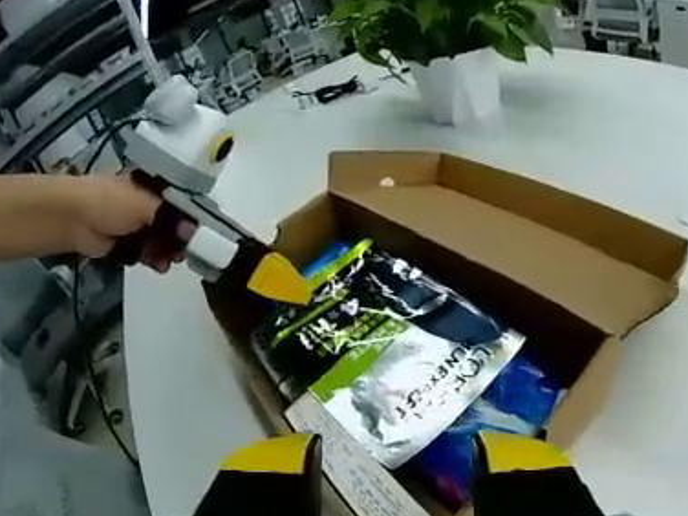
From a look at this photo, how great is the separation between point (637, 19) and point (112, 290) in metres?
4.005

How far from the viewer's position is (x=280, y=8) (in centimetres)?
515.4

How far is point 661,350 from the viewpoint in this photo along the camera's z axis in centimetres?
20.6

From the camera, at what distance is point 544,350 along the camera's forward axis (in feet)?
0.658

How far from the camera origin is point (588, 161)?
15.94 inches

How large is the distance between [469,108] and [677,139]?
1.114ft

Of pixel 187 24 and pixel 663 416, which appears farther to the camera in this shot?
pixel 187 24

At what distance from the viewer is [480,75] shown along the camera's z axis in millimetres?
541

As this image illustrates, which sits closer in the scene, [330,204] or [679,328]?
[679,328]

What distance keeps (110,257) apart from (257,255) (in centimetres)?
13.9

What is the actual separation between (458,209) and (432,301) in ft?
0.467

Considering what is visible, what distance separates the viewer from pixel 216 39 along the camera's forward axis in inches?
199.11

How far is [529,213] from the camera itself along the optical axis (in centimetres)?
34.5

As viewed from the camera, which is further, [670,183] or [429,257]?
[670,183]

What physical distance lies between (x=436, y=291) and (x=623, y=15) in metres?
3.116

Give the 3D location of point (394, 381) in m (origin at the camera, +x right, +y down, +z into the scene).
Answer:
(0.028, 0.072, 0.215)

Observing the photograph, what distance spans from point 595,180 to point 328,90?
0.813 metres

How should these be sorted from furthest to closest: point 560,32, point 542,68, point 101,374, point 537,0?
point 560,32
point 101,374
point 542,68
point 537,0

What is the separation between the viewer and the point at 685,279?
23.4cm

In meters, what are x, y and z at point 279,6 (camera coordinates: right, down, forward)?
(-1.163, -3.980, 5.141)

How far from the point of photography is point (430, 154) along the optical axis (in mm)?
433

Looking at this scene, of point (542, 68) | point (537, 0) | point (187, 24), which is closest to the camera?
point (537, 0)

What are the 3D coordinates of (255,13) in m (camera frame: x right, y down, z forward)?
(-1.524, -3.827, 5.100)
